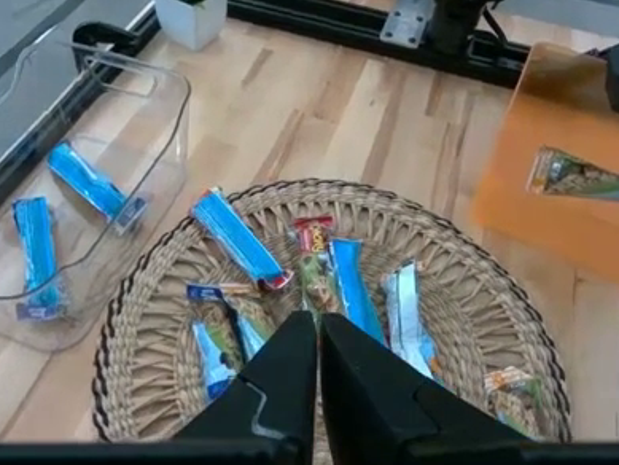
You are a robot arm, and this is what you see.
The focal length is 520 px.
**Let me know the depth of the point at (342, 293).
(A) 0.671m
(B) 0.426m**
B

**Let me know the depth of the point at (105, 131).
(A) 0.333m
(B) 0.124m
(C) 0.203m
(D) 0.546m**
D

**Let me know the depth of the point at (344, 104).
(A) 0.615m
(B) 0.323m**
A

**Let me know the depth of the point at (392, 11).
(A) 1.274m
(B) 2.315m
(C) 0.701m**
C

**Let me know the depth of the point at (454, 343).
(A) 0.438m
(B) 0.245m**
A

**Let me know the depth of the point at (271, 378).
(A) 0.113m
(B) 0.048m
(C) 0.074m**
C

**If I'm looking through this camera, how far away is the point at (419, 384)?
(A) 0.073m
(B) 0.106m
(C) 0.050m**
A

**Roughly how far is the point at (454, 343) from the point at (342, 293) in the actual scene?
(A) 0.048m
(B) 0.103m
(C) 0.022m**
B

